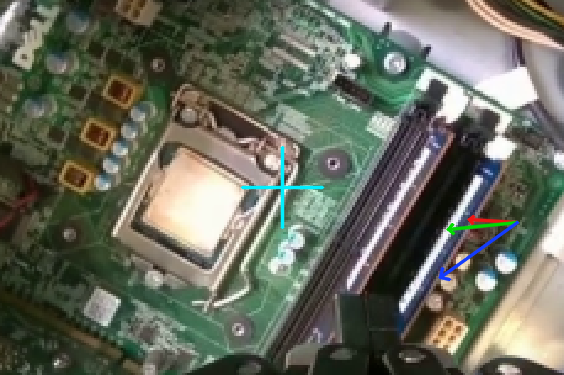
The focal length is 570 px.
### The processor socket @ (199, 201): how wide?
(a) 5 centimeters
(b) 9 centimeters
a

